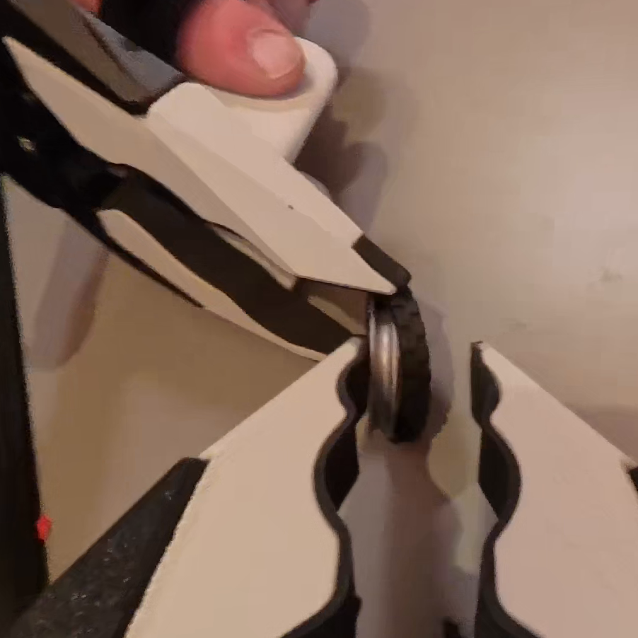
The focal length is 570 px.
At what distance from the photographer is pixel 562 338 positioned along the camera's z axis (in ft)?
0.505

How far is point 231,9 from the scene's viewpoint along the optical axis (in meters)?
0.152

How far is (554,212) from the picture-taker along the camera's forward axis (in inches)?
6.74

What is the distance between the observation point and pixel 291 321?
0.183 metres

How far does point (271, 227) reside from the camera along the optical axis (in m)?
0.141
